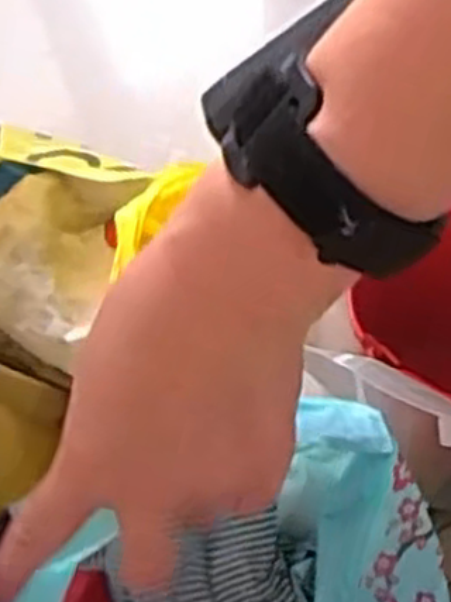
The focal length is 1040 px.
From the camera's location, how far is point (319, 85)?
0.286 metres

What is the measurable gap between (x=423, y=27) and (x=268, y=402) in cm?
14.6

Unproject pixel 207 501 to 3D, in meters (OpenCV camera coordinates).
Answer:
(-0.006, 0.072, 0.371)

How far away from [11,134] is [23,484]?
0.178 metres

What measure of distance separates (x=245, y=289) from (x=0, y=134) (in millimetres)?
273

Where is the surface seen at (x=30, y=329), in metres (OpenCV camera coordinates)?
(-0.099, 0.015, 0.538)

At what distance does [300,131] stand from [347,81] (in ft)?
0.068

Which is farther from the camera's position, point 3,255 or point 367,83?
point 3,255

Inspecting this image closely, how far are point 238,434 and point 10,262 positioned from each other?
0.221 meters

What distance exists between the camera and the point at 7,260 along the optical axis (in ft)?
1.764

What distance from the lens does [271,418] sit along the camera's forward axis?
1.183 feet

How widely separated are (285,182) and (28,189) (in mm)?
286

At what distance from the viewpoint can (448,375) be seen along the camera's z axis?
619mm

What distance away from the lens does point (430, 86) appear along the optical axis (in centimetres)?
26.0

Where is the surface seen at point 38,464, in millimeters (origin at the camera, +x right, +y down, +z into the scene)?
(-97, 86, 545)

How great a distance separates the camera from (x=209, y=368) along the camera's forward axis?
0.343 metres

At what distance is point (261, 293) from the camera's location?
12.71 inches

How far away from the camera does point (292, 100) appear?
11.41 inches

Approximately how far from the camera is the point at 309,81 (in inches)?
11.39
